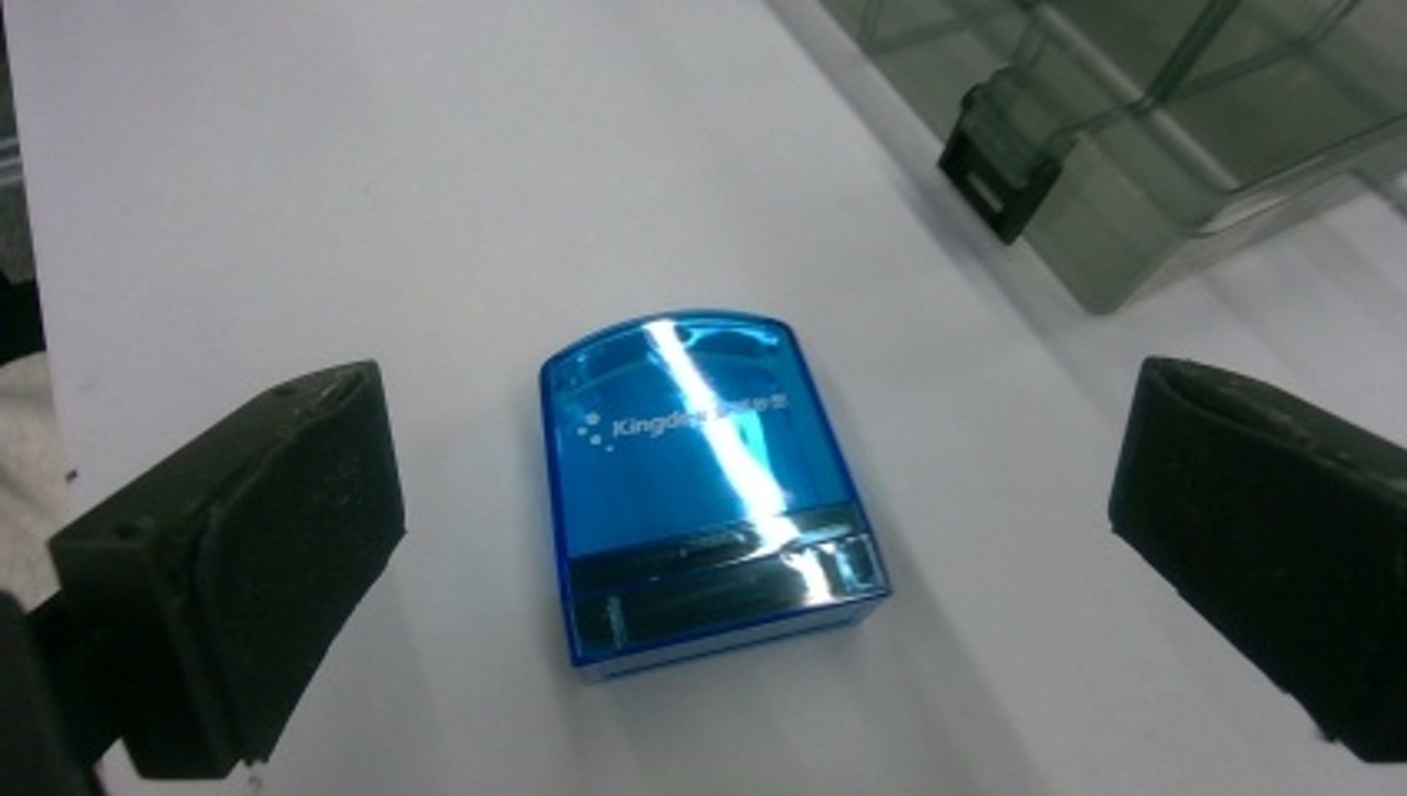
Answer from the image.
<question>How wide is the blue case from the gripper's point of view?
[A] 67 mm
[B] 48 mm</question>
<answer>[B]</answer>
